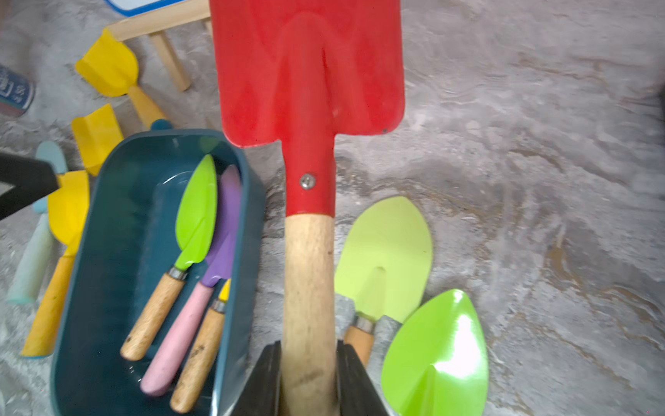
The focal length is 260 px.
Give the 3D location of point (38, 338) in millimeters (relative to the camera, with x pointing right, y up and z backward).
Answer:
(-318, -132, -251)

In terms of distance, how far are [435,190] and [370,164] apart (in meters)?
0.063

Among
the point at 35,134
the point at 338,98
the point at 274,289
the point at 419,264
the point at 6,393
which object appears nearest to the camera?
the point at 338,98

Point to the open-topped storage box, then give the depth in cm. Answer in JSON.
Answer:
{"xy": [115, 242], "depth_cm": 24.5}

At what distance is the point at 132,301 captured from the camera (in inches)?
10.22

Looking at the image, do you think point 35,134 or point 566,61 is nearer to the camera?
point 566,61

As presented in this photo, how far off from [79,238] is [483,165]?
1.493ft

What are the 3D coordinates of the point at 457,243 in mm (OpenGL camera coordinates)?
(105, -28, -230)

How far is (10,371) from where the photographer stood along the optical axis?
0.284m

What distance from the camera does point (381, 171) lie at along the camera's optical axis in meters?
0.253

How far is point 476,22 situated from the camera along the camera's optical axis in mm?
263

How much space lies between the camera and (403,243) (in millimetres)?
232

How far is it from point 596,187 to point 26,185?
0.382 m

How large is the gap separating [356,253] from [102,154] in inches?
13.19

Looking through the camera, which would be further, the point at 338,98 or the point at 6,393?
the point at 6,393

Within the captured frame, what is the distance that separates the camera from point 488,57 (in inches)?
10.02

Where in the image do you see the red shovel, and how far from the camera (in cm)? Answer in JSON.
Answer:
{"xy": [307, 82], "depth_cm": 9.4}

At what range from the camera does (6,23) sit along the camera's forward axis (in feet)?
1.417

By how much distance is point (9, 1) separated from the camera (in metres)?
0.443

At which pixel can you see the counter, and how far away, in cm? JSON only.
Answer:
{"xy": [556, 183], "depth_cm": 22.5}
